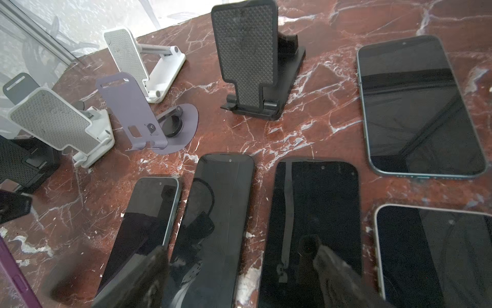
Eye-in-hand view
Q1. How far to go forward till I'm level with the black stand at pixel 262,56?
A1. 12.5 centimetres.

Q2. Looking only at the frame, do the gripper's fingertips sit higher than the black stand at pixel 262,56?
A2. No.

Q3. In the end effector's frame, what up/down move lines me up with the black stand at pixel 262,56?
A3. Up by 9.2 centimetres.

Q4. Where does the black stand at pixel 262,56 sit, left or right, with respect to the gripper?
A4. Right.

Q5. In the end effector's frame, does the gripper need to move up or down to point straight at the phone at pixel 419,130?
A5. Up.

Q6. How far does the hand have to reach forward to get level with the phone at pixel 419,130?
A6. 7.9 centimetres.

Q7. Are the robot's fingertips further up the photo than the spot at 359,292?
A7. Yes.

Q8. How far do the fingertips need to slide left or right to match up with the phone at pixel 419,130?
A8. Right by 15.7 centimetres.

